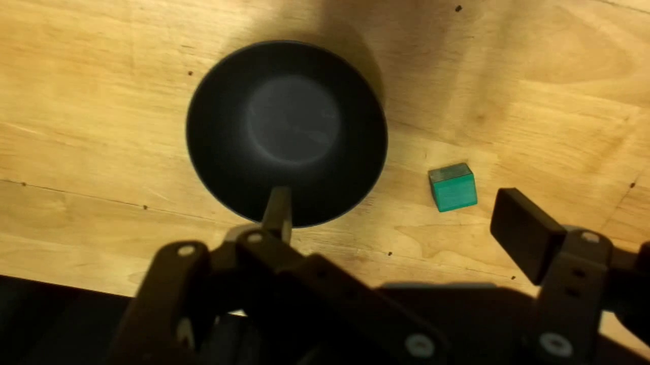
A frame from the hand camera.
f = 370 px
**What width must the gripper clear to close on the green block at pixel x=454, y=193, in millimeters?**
45 millimeters

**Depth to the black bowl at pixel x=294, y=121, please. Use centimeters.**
38.0 centimeters

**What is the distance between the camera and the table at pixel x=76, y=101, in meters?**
0.380 meters

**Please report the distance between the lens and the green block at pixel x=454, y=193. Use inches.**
15.6 inches

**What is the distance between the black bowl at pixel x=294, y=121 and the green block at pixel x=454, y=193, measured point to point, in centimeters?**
18.5 centimeters

